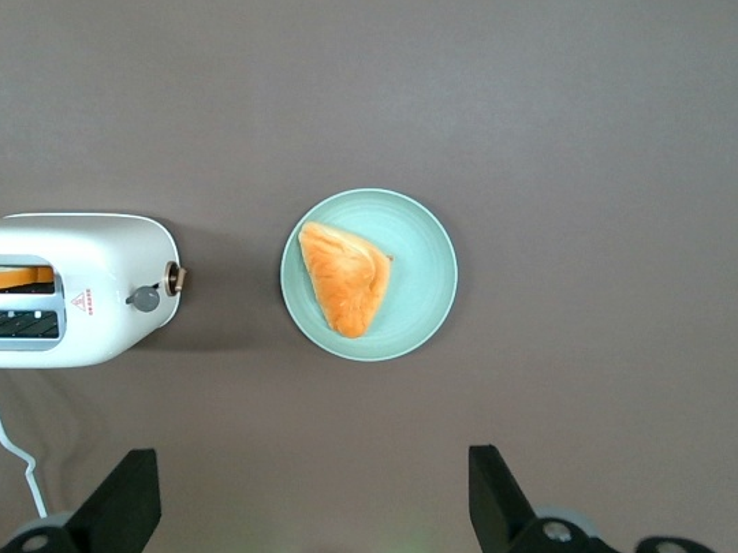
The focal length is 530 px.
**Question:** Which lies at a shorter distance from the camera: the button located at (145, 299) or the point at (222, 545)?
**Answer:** button located at (145, 299)

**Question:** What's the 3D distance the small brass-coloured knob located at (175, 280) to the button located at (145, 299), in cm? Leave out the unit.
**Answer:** 9.9

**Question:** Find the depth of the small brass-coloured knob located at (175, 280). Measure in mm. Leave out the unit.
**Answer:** 576

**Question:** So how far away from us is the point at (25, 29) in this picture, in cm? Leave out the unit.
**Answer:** 56.2

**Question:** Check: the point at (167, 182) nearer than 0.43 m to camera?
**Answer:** no

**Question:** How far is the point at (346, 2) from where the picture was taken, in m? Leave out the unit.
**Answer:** 0.559

